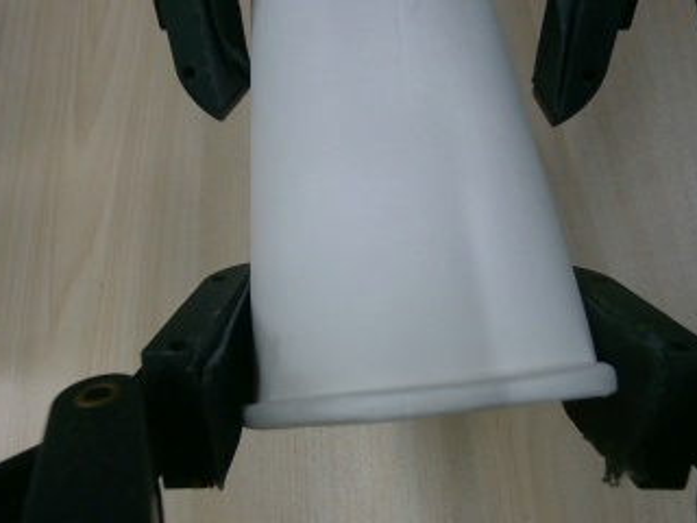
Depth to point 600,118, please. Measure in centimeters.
roughly 15.7 cm
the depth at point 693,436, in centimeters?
roughly 6.2 cm
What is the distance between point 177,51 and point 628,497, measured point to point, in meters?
roughly 0.165 m
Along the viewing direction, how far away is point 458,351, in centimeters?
roughly 6.2 cm
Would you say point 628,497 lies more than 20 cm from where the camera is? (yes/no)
no
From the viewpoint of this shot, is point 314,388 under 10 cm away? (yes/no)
yes
